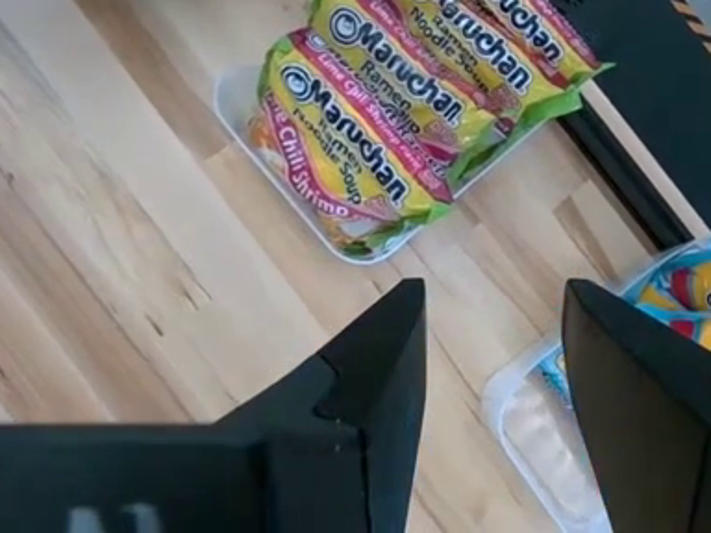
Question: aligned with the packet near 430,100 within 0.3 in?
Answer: No.

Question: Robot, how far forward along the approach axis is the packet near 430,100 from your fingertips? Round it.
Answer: 24 cm.

